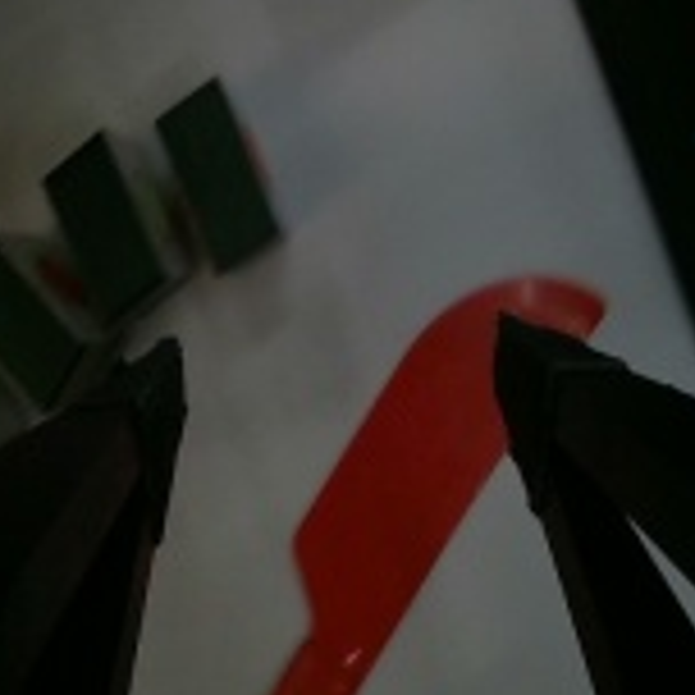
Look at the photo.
d(the spot at pixel (573, 592), the spot at pixel (249, 11)) (inches) ... 6.3
farther item, the spot at pixel (573, 592) vs the spot at pixel (354, 491) ... spot at pixel (354, 491)
the spot at pixel (569, 304) ↔ the spot at pixel (505, 390) distance (inches) ... 3.7
measured depth of the spot at pixel (249, 11) (inches) ... 8.6
